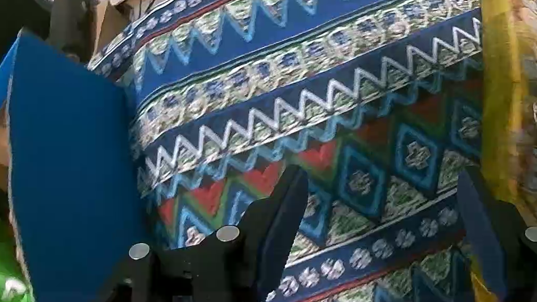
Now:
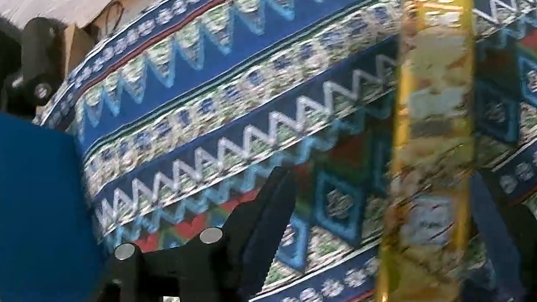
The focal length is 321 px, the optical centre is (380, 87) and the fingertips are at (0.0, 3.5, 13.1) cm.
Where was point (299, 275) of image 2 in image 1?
[319, 247]
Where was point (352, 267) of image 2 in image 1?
[375, 241]
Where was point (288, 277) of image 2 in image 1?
[310, 248]
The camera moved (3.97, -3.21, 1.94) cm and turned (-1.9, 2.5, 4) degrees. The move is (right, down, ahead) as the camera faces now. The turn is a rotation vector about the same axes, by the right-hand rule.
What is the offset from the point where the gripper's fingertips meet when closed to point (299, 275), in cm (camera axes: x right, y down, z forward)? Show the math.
Match in image 1: (319, 247)
Lens distortion: too large to triangulate
Depth ≈ 15.2 cm
Right of the camera ≈ -4.5 cm
Down from the camera ≈ 10.4 cm
From the fingertips = (right, down, depth) - fingertips = (-4.5, 10.4, 15.2) - (0.0, 3.5, 13.1) = (-4.5, 6.9, 2.1) cm
If I closed now, would that point be between the fingertips? no
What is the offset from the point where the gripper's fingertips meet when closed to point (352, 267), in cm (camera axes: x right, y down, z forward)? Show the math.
Match in image 1: (375, 241)
Lens distortion: too large to triangulate
Depth ≈ 15.6 cm
Right of the camera ≈ -1.5 cm
Down from the camera ≈ 9.9 cm
From the fingertips = (right, down, depth) - fingertips = (-1.5, 9.9, 15.6) - (0.0, 3.5, 13.1) = (-1.5, 6.4, 2.5) cm
If I closed now, would that point be between the fingertips? no
